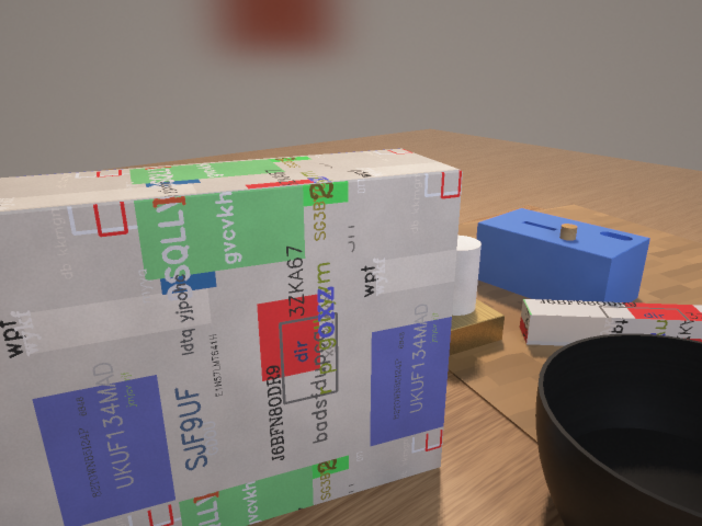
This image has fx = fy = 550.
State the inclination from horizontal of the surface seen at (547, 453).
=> 82 deg
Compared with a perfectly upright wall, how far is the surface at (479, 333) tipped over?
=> 0 deg
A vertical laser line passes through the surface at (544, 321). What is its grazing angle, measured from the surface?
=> 1 deg
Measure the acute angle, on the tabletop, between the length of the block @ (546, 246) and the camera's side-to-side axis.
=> 48 deg
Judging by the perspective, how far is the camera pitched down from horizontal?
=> 22 deg
